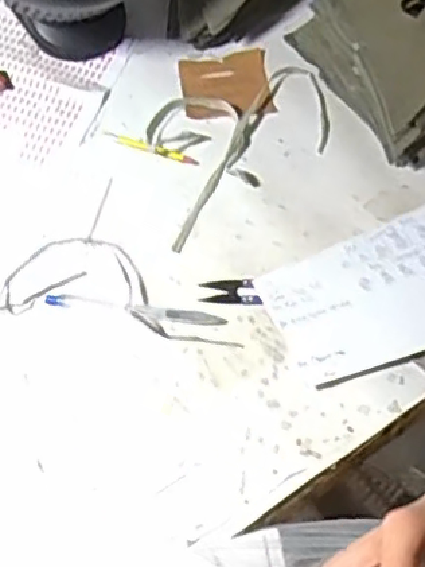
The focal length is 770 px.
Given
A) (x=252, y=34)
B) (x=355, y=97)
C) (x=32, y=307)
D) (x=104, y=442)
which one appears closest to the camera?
(x=104, y=442)

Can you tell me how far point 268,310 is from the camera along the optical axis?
2.082ft

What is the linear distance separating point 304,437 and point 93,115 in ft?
1.235

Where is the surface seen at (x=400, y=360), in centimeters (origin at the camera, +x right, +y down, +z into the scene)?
(14.9, 6.1, 60.5)

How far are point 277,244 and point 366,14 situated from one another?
0.213 m

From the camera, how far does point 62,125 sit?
0.761 meters

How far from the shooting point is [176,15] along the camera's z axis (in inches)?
31.25

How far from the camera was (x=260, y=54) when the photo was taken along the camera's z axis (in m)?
0.792

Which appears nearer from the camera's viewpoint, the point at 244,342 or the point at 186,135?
the point at 244,342

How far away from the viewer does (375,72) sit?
2.224ft

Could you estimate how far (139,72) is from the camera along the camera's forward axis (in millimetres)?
793

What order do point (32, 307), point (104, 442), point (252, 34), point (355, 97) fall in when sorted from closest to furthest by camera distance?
point (104, 442) < point (32, 307) < point (355, 97) < point (252, 34)

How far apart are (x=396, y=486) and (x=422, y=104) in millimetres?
392

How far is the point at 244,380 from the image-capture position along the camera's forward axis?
611 mm

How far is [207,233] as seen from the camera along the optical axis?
0.683 meters

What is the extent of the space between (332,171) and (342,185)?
19mm

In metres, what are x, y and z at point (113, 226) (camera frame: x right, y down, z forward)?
(-0.085, -0.047, 0.689)

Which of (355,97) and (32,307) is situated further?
(355,97)

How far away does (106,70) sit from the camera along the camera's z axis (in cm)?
79.5

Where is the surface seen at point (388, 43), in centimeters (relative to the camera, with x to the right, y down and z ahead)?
(15.1, -20.2, 68.6)

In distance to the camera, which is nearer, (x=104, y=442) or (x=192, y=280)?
(x=104, y=442)

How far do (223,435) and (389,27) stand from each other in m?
0.382

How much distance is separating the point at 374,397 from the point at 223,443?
12.3cm
